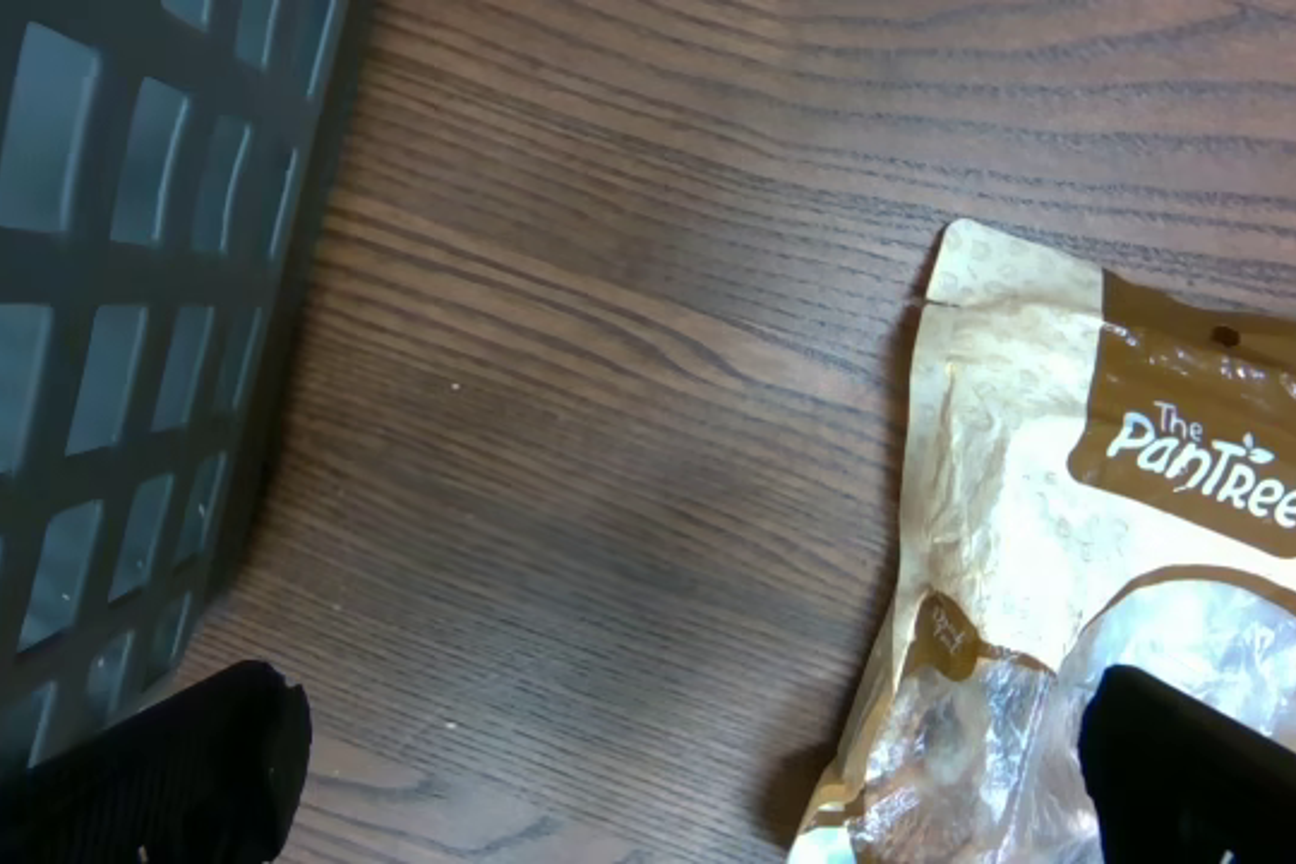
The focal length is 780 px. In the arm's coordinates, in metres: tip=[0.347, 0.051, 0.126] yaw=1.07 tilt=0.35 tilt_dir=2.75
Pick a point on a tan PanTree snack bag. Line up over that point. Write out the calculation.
Tan PanTree snack bag: pixel (1170, 502)
Where the gripper would land: (682, 502)
Offset right in the picture ≈ 0.124 m
Offset up in the picture ≈ 0.007 m
Picture right, in the arm's axes = (cos(yaw), sin(yaw)) = (cos(1.07), sin(1.07)) = (0.480, 0.877)
Picture up, in the arm's axes = (-sin(yaw), cos(yaw)) = (-0.877, 0.480)
Move = offset right × picture right + offset up × picture up = 0.124 × (0.480, 0.877) + 0.007 × (-0.877, 0.480) = (0.053, 0.112) m
New position = tip + move = (0.347, 0.051) + (0.053, 0.112) = (0.400, 0.163) m
Distance to move = √(0.053² + 0.112²) = 0.124 m
Lined up before moving (within 0.02 m)? 0.124 ≥ 0.02, so no
